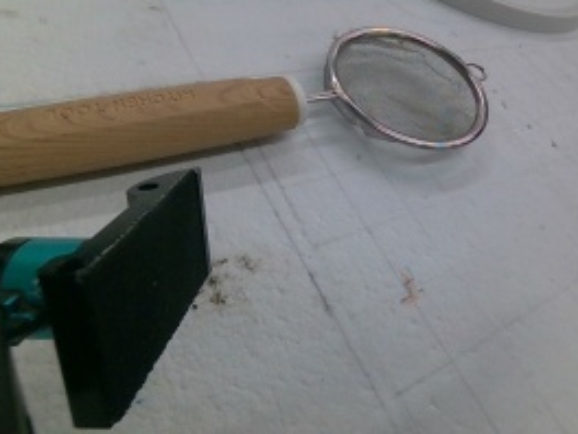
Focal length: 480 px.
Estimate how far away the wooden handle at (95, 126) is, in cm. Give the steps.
True size ≈ 2.0 cm
Edges: (91, 99), (103, 168)
Size in the image = √((103 - 91)² + (168 - 99)²) = 70 px
Depth = focal length · true size / size in the image = 480 · 2.0 / 70 = 13.7 cm
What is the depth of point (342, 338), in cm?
13.1
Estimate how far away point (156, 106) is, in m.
0.138
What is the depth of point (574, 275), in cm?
17.4
